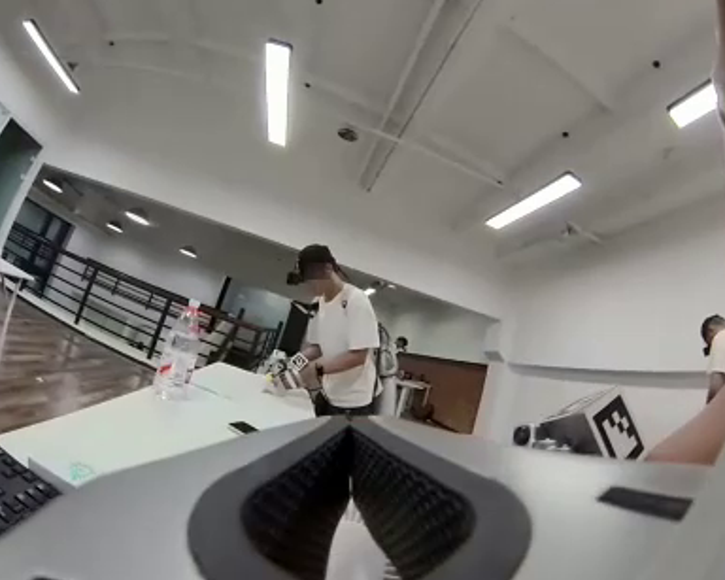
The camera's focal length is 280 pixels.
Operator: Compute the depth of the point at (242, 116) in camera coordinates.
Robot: ~3.16 metres.
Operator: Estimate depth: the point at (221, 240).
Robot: ~4.75 metres.
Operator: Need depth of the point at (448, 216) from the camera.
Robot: ~4.07 metres.
